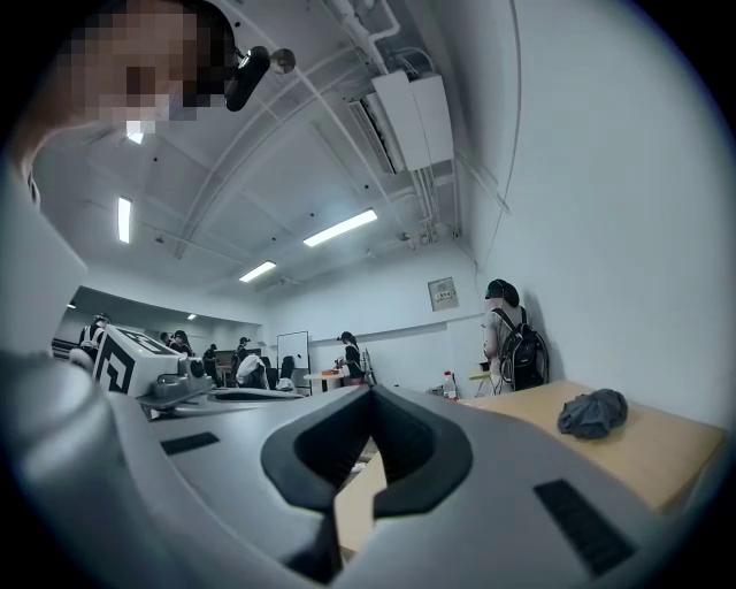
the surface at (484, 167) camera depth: 129.0 cm
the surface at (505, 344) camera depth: 105.1 cm
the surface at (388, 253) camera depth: 364.1 cm
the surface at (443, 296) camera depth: 300.8 cm
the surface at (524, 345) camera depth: 92.0 cm
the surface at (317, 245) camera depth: 340.8 cm
